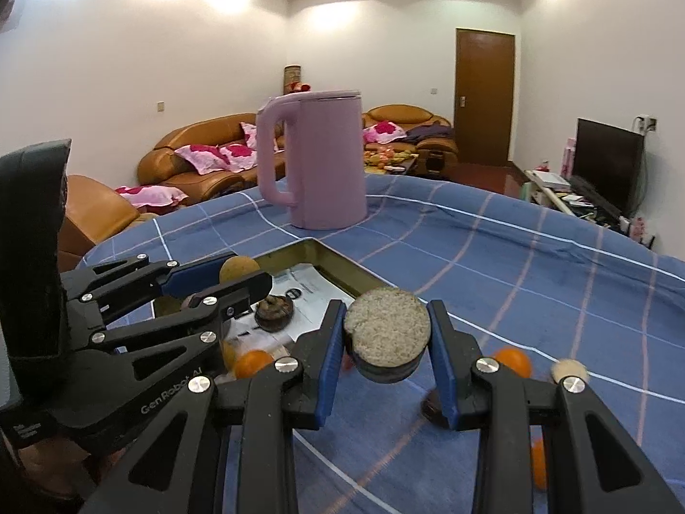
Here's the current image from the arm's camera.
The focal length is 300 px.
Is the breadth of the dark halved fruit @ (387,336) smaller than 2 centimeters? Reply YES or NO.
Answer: NO
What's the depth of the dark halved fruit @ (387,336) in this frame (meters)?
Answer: 0.10
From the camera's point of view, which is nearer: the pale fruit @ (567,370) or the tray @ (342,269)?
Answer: pale fruit
